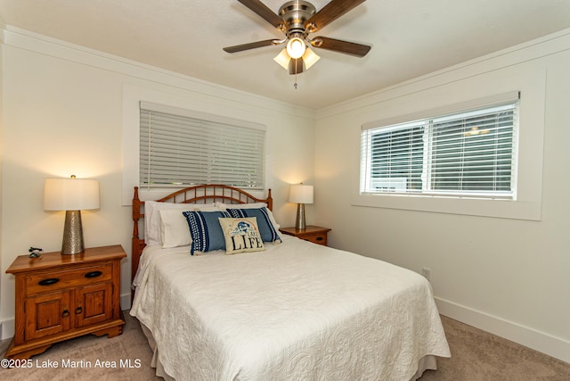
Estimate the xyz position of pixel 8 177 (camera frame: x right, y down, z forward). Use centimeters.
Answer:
(-224, -11, 212)

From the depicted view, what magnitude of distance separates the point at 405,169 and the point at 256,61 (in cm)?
204

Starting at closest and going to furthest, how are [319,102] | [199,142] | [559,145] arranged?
1. [559,145]
2. [199,142]
3. [319,102]

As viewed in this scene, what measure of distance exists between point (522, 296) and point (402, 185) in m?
1.45

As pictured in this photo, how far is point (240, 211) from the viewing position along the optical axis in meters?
2.70

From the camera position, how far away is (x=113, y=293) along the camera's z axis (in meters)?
2.19

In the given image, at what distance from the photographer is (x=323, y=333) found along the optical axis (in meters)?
1.18

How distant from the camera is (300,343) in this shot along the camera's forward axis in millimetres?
1094

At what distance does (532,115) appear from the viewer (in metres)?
2.15

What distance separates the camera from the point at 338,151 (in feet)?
12.3

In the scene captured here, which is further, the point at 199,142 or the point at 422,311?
the point at 199,142

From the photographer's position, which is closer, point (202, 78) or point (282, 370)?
point (282, 370)

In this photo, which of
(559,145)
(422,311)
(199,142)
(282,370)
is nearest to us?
(282,370)

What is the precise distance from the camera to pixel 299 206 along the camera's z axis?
12.1 ft

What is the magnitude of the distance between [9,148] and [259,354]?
2603mm

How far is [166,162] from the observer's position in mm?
2854

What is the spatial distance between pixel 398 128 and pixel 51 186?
3443 mm

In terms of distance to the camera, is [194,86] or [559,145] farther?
[194,86]

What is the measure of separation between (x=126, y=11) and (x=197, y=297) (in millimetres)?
1992

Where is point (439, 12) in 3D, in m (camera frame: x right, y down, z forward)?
(1.06, -1.22, 1.80)

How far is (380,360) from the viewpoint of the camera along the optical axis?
139cm

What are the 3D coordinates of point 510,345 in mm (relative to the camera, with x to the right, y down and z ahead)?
(1857, 1275, 2154)

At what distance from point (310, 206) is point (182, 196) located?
1.97 meters
